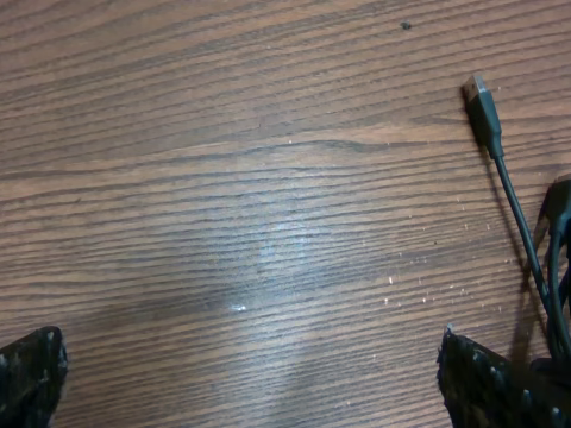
1. i need the depth for the spot at [33, 36]
In mm, please. Answer in JSON.
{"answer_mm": 195}
2. If I drew a straight line from the spot at [33, 36] to the spot at [489, 397], how long would it be (mm)? Answer in JSON.
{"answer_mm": 247}
3. Work out how far the spot at [126, 294] is from the camera's viewpoint. In mm, please. Answer in JSON.
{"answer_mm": 174}
4. Is the spot at [389, 307] out past 330 mm from the camera? Answer in JSON.
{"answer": false}
5. Which of these is closer to the viewer: the spot at [308, 335] or the spot at [489, 397]? Answer in JSON.
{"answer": "spot at [489, 397]"}
6. Depth reading at the spot at [206, 263] (mm)? Answer in JSON.
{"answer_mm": 184}
